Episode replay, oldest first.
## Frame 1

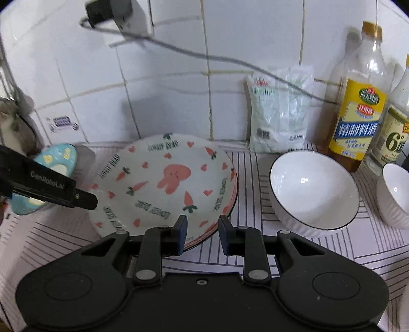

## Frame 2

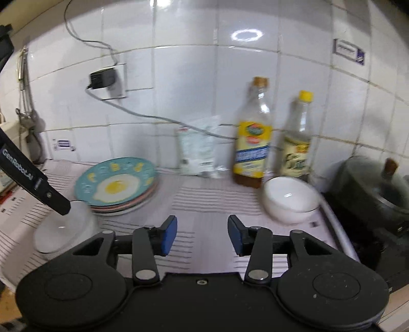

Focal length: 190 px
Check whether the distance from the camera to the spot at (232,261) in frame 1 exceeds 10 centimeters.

Yes.

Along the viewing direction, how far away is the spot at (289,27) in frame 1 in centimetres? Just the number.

19

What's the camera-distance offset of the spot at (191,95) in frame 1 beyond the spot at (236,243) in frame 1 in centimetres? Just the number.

21

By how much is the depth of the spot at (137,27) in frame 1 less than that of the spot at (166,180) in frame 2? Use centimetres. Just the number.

26

